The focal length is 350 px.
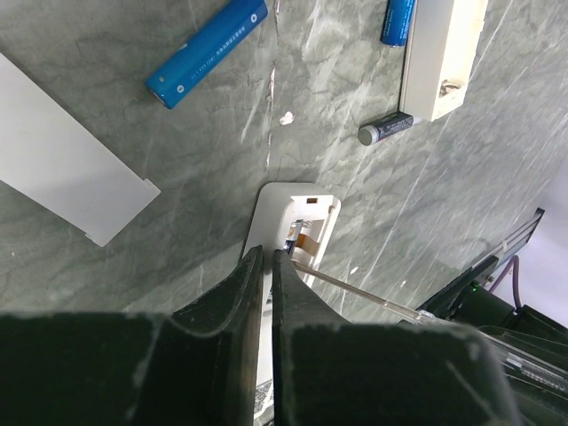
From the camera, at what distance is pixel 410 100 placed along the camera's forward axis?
0.179 meters

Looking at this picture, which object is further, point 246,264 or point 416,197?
point 416,197

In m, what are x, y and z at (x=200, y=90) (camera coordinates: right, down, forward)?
(-0.027, -0.041, 0.114)

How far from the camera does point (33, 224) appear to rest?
101mm

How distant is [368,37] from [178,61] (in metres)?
0.092

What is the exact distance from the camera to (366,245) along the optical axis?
245mm

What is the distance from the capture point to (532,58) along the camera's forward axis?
10.70 inches

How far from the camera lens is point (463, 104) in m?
0.236

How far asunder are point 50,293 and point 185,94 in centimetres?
8.0

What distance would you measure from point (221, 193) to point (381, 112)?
97 millimetres

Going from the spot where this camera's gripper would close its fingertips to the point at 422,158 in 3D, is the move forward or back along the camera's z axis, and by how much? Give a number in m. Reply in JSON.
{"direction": "forward", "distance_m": 0.085}

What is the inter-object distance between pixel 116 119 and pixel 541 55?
1.099 ft

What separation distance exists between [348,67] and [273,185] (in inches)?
2.39

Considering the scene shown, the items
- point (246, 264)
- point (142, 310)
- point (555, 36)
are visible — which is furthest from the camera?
point (555, 36)

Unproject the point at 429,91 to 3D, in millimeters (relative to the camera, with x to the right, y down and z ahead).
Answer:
(71, -60, 167)

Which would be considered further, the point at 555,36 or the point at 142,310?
the point at 555,36

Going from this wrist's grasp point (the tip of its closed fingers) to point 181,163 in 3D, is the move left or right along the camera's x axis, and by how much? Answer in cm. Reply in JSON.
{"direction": "left", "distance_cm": 3.0}

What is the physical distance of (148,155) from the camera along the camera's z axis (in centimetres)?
11.3

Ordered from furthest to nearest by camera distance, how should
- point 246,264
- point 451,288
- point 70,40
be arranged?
point 451,288 > point 246,264 > point 70,40

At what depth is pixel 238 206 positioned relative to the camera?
0.490 feet

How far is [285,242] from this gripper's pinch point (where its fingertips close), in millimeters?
9

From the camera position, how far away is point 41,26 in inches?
3.21

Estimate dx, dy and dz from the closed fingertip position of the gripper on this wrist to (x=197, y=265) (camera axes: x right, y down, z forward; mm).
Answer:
(-31, 4, 2)

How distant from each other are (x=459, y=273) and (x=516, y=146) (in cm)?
18.1

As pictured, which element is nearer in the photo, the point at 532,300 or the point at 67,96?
the point at 67,96

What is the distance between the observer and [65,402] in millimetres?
29

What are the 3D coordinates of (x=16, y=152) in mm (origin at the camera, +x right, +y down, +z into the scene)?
(-68, -16, 88)
